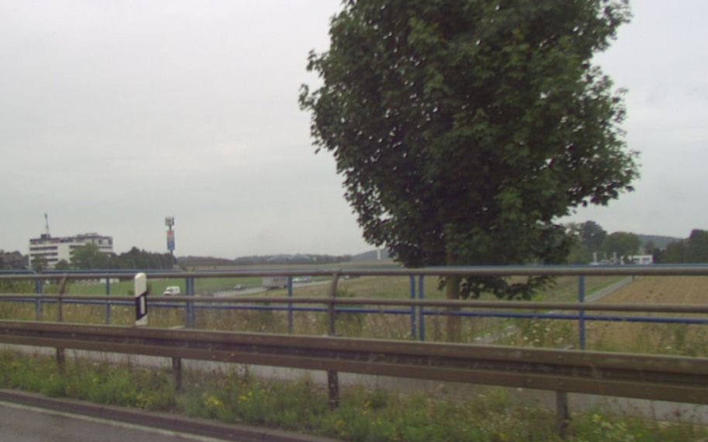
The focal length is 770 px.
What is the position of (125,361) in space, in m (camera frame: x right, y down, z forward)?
(-2.64, 1.60, 8.63)

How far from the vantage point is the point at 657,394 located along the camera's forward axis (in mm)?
5565

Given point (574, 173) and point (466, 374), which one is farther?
point (574, 173)

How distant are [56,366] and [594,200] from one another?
9.01 metres

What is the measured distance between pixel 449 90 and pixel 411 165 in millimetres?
2200

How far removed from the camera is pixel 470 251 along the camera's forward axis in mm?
12833

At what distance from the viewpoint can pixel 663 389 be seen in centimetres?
553

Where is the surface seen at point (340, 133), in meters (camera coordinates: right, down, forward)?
(-0.24, -1.38, 12.81)

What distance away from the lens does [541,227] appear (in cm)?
1130

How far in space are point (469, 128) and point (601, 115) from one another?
2.07 metres

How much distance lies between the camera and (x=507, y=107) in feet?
44.2

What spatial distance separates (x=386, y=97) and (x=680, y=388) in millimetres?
7354

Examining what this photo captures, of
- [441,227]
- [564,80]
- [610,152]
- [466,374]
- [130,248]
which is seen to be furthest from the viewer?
[441,227]

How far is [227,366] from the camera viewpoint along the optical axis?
7.75 meters

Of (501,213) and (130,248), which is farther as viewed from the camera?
(501,213)

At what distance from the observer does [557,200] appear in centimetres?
1214

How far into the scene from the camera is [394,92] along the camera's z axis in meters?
11.9

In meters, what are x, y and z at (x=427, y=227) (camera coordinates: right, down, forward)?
(1.13, 0.10, 12.85)

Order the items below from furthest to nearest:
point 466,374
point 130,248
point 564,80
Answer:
1. point 564,80
2. point 130,248
3. point 466,374

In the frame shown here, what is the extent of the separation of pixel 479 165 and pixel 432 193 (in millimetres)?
1177

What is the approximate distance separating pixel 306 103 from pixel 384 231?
97.5 inches

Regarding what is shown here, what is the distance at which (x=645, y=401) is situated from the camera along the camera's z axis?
612cm

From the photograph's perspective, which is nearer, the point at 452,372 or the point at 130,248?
the point at 452,372
